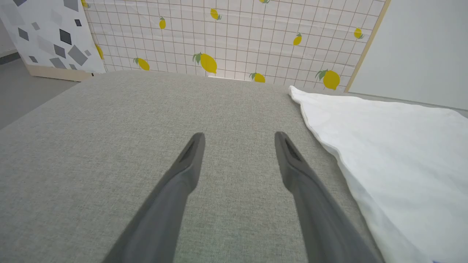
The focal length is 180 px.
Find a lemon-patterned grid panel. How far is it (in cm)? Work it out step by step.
Position in the image: (234, 37)
Edges: (99, 45), (366, 45)
Apparent size = 366 − 99 = 267 px
Real size ≈ 124.2 cm
Distance = focal length × real size / apparent size = 180 × 124.2 / 267 = 83.7 cm
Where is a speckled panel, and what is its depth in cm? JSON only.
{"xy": [47, 37], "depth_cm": 87.6}
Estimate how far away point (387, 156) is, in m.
0.22
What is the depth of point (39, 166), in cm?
18.6
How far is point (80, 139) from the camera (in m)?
0.22
